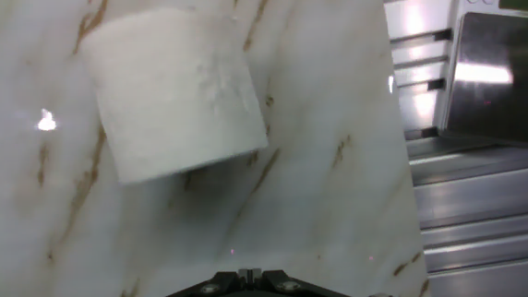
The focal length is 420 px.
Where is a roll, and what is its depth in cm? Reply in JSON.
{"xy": [165, 61], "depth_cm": 26.9}
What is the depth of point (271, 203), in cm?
37.1
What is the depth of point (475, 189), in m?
0.361
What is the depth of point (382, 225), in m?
0.366
